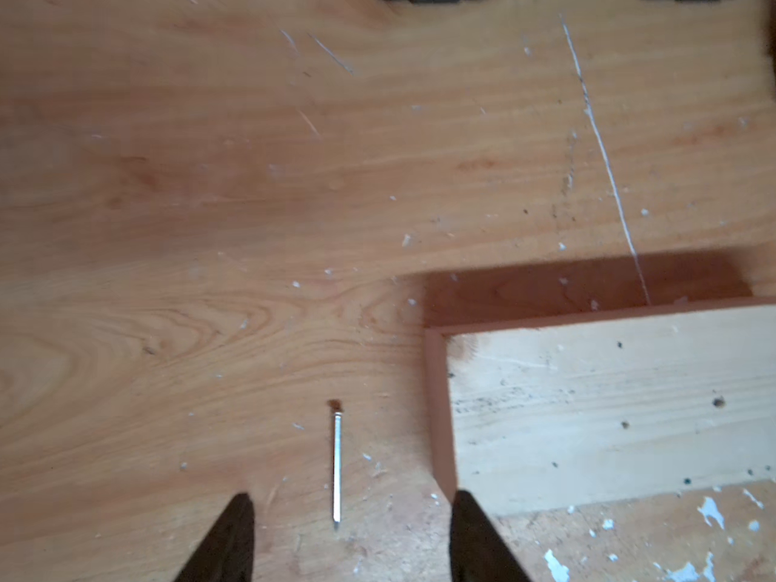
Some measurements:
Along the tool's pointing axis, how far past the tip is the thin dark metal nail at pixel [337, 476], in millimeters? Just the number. 85
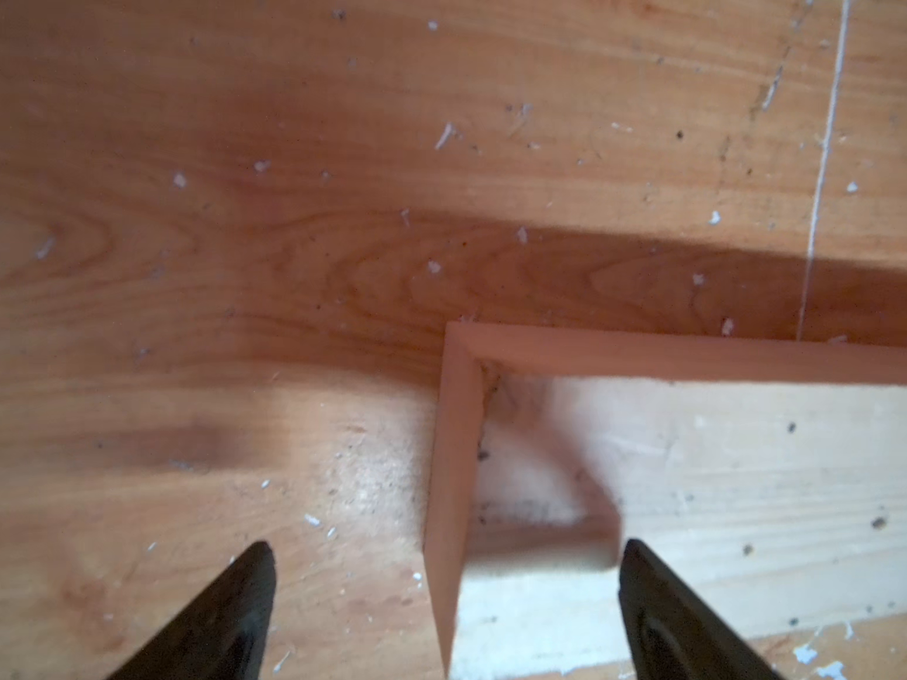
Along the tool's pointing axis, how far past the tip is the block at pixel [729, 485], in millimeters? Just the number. 12
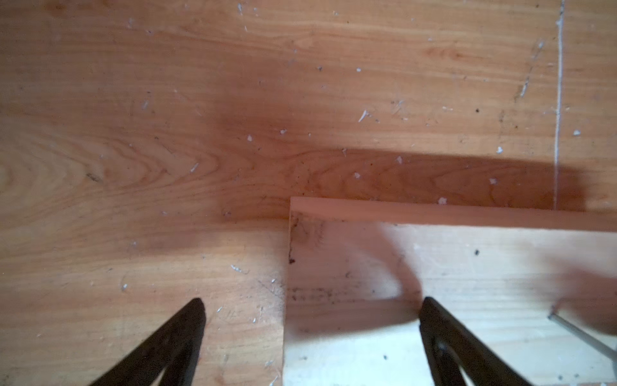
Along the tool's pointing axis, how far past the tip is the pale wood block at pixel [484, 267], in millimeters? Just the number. 7
